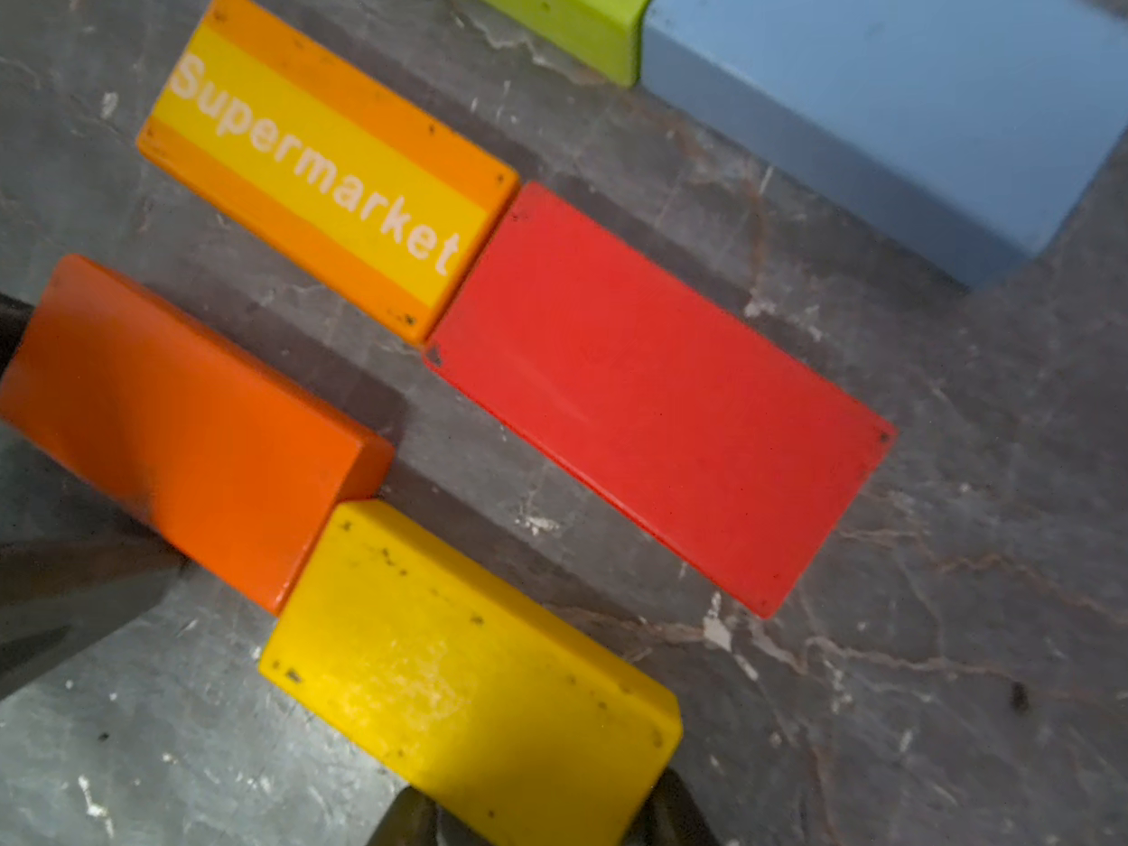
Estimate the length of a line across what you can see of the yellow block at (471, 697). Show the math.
Physical span ≈ 6.0 cm
Edge pixels: (297, 582), (640, 808)
Apparent span = √((640 − 297)² + (808 − 582)²) = 411 px
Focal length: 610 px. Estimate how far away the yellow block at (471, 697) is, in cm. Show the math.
Distance from the camera = focal length × physical span ÷ apparent span = 610 × 6.0 ÷ 411 = 8.9 cm
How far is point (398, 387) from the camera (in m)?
0.10
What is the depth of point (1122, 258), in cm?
8.8
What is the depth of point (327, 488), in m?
0.09
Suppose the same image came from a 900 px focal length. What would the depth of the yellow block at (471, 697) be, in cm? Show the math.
Distance from the camera = focal length × physical span ÷ apparent span = 900 × 6.0 ÷ 411 = 13.1 cm
